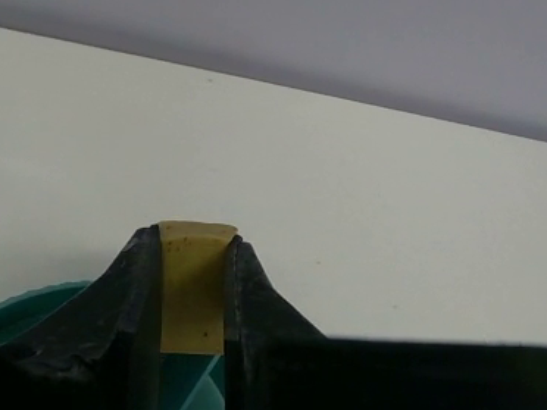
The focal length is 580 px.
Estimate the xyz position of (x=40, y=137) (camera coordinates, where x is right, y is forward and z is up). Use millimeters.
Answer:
(-118, 282, 34)

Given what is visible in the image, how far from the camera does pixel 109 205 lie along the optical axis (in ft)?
0.944

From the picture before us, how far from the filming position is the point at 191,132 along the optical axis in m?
0.319

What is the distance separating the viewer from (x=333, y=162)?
1.157ft

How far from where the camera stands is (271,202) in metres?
0.328

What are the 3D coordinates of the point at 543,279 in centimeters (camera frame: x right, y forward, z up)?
(17.7, 39.8, -4.9)

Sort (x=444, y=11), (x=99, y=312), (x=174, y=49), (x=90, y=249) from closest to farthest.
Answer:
(x=99, y=312)
(x=90, y=249)
(x=444, y=11)
(x=174, y=49)

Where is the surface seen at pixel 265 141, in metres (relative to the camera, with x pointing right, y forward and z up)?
(-0.005, 0.337, 0.037)

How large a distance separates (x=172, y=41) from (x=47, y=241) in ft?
0.441

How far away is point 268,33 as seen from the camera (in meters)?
0.319

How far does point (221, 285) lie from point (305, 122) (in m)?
0.233

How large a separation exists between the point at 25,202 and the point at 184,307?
172 mm

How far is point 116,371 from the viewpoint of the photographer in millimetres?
81

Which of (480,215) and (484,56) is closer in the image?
(484,56)

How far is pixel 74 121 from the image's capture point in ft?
0.958

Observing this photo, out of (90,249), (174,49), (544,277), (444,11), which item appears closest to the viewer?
(90,249)

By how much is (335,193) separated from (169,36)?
0.435 ft

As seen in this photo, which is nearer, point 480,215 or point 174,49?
point 174,49

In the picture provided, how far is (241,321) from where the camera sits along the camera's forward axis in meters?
0.090

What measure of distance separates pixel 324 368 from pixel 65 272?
0.845 ft

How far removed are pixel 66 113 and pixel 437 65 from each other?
0.714 feet

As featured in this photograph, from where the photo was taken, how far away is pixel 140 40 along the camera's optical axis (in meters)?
0.323
